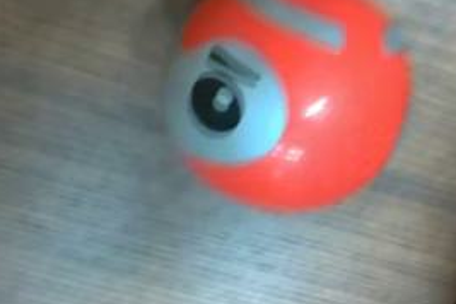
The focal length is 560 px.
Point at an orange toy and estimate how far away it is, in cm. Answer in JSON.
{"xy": [289, 76], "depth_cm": 10.9}
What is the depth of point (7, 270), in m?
0.189
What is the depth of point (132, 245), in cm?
18.7
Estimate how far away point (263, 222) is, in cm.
18.5
